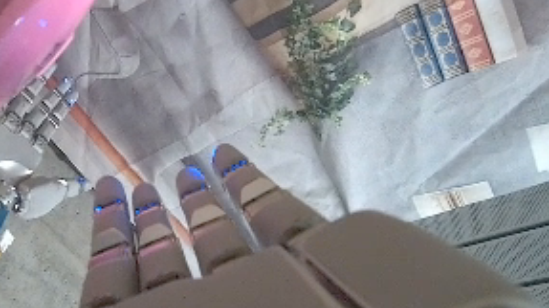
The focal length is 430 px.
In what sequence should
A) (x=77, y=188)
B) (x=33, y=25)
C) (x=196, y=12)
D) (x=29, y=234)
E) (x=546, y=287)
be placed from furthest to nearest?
(x=546, y=287)
(x=29, y=234)
(x=196, y=12)
(x=77, y=188)
(x=33, y=25)

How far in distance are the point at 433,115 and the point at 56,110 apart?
0.658m

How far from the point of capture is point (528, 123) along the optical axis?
0.863m

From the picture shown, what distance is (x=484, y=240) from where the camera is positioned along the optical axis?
1.769 m

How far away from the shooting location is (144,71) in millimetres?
860

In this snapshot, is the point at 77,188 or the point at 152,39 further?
the point at 152,39

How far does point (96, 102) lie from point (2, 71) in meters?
0.828

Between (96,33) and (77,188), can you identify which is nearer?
(77,188)

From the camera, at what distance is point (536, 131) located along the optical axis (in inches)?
34.24

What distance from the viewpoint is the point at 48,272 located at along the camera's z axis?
886 millimetres

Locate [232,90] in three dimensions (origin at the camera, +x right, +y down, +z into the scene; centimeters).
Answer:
(-9.2, -11.8, 89.2)

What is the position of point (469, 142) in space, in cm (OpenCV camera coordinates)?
(32.9, -1.6, 90.3)

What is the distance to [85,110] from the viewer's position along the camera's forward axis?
934 mm

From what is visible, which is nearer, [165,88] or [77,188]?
[77,188]

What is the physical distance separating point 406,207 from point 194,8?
0.588 meters

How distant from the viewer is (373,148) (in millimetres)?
926

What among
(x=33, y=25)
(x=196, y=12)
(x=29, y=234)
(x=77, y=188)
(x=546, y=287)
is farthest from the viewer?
(x=546, y=287)

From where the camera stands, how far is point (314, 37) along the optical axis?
0.783 m

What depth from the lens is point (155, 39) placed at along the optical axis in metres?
0.816

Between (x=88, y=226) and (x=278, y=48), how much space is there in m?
0.627

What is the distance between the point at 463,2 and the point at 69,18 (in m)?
0.690

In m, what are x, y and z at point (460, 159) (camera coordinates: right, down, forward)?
(0.324, 0.013, 0.929)

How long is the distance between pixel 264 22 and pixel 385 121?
28.3cm
